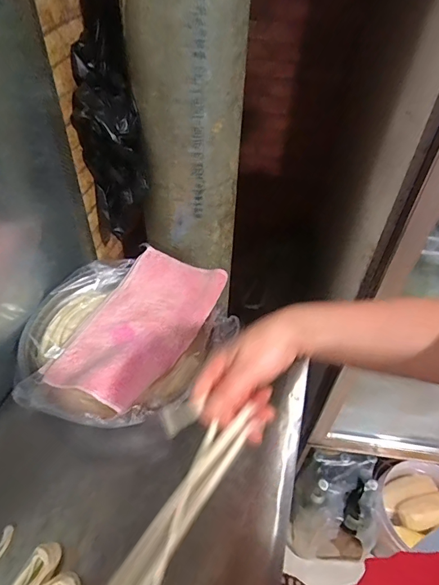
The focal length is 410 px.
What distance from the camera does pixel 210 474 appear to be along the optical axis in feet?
1.145

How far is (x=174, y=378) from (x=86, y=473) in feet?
0.497

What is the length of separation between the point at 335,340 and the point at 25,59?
0.462 metres

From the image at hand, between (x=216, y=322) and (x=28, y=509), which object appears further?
(x=216, y=322)

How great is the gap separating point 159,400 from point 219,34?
1.458 ft

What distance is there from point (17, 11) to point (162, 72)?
0.544ft

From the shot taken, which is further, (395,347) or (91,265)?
(91,265)

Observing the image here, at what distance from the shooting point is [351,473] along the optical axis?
1033mm

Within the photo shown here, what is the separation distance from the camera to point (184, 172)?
0.604 m

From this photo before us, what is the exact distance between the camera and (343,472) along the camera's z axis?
104.0 centimetres

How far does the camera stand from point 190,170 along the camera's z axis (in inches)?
23.60

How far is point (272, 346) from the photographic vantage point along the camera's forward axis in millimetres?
354

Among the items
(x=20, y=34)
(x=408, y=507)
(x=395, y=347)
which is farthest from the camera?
(x=408, y=507)

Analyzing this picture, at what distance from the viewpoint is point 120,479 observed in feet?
1.595

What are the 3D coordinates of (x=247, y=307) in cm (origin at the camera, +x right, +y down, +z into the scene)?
(7.5, 4.1, 107.0)

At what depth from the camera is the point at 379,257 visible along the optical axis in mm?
633

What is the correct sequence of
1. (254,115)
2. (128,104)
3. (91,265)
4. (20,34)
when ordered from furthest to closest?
(254,115), (91,265), (128,104), (20,34)

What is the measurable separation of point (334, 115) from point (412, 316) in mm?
857

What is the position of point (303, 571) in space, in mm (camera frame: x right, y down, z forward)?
(226, 755, 1096)

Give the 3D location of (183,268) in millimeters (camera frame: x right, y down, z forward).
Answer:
(-57, -39, 642)

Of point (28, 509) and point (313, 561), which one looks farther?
point (313, 561)

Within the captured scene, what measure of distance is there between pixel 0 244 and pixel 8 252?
15 millimetres

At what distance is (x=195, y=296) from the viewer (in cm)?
60.1
